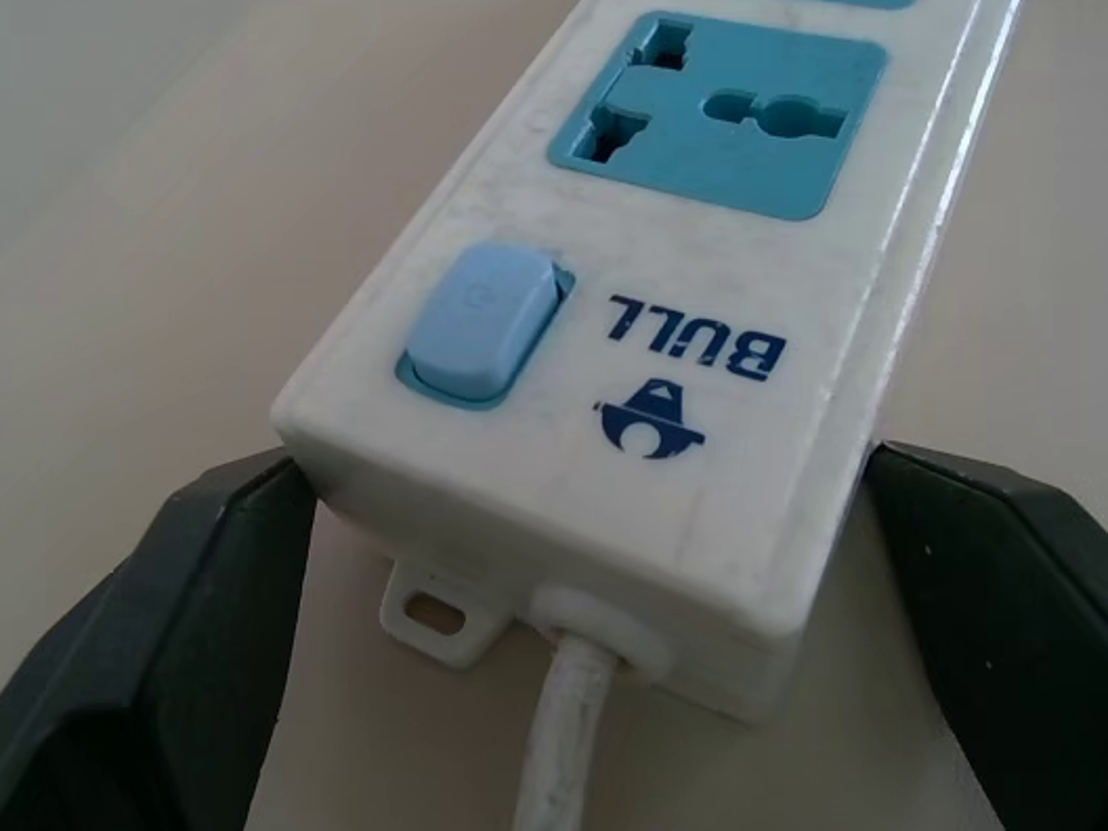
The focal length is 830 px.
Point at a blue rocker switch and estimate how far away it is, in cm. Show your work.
Position in the image: (477, 320)
Edge pixels: (435, 398), (528, 248)
Size in the image = sqrt((528 - 435)^2 + (398 - 248)^2) = 176 px
True size ≈ 1.8 cm
Depth = focal length * true size / size in the image = 830 * 1.8 / 176 = 8.5 cm
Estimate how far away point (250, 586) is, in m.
0.08
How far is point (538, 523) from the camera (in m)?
0.07
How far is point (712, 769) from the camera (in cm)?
9.1
